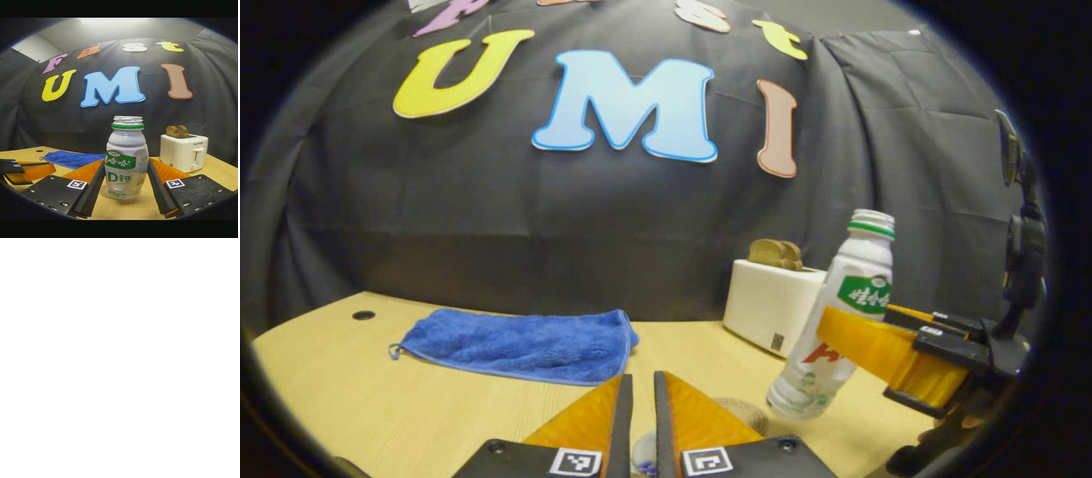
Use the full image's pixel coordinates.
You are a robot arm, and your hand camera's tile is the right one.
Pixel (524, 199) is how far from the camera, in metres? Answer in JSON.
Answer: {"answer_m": 0.488}
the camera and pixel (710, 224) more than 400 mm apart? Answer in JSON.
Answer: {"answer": true}
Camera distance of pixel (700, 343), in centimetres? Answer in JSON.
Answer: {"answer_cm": 49.0}
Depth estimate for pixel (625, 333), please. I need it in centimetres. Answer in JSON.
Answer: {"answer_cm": 41.4}
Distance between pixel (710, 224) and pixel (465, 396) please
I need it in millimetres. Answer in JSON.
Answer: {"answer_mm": 577}
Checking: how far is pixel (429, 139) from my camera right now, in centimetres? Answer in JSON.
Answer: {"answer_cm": 39.5}
